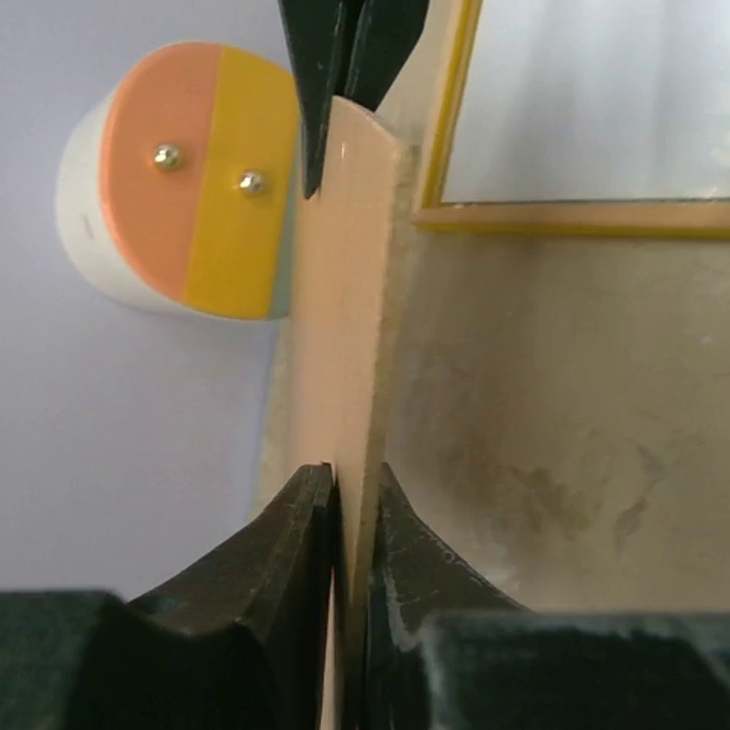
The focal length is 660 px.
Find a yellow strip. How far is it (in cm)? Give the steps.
Pixel: (253, 117)
Opposite edges: (225, 315), (265, 61)
Size in the image = √((265 - 225)² + (315 - 61)²) = 257 px
Real size ≈ 22.3 cm
Depth = focal length · real size / size in the image = 660 · 22.3 / 257 = 57.3 cm
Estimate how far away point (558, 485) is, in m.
0.46
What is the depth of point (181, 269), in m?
0.54
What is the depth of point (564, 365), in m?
0.47
